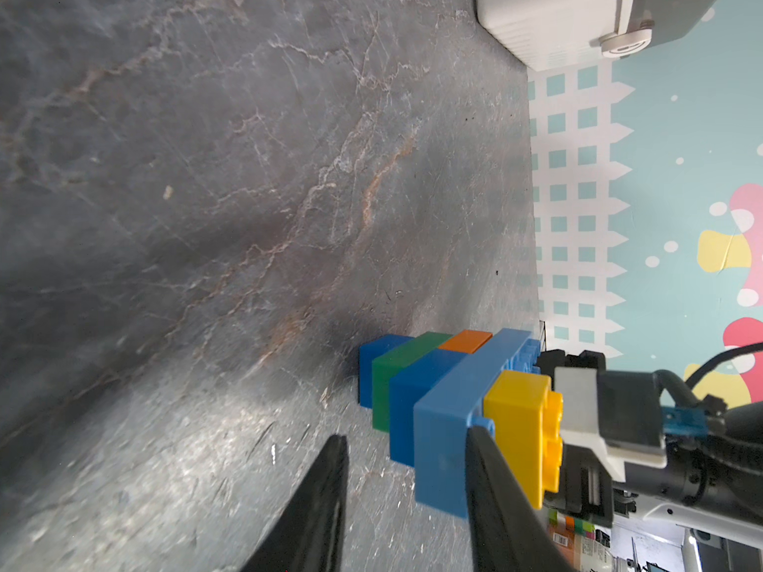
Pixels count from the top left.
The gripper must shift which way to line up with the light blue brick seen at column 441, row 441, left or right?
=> right
